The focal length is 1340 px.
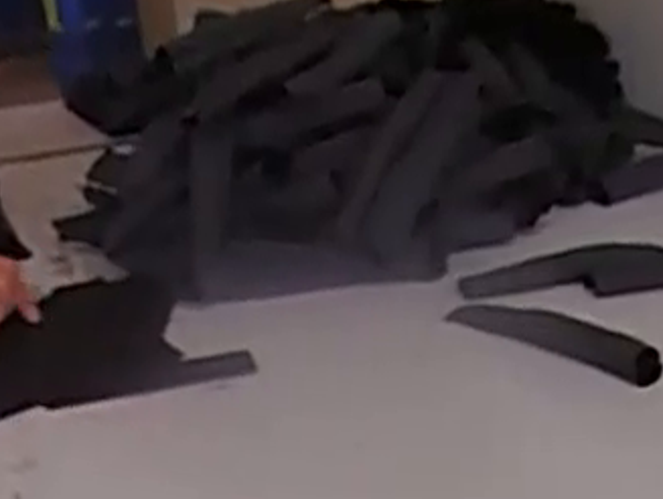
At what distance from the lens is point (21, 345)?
3.671 feet

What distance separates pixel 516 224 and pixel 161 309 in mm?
359

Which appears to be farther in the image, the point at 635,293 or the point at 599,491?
the point at 635,293

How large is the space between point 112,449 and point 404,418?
21.2cm

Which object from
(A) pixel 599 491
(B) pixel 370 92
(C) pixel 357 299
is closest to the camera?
(A) pixel 599 491

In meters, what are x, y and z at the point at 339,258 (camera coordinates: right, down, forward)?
(0.007, 0.008, 1.209)

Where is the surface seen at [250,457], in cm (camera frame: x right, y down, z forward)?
(-5.8, 15.0, 98.6)

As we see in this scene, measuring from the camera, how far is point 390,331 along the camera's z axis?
1047 mm

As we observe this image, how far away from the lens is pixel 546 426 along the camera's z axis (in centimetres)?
98.8

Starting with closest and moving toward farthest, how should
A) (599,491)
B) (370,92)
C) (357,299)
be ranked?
(599,491) < (357,299) < (370,92)

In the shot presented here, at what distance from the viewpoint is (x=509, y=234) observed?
4.272 ft

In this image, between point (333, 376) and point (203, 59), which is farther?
point (203, 59)

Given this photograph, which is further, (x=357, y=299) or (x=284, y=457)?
(x=357, y=299)

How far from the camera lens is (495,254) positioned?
4.069 ft

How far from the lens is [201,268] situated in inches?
47.02

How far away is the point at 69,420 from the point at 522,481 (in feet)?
1.08

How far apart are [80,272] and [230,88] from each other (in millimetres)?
238

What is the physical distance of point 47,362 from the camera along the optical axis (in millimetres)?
1103

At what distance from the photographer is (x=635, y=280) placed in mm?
1137

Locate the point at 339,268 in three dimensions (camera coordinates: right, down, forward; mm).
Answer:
(7, 17, 1201)

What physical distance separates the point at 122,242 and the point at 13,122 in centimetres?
63.3

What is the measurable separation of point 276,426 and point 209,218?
9.72 inches

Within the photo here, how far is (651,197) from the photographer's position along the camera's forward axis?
132.9cm
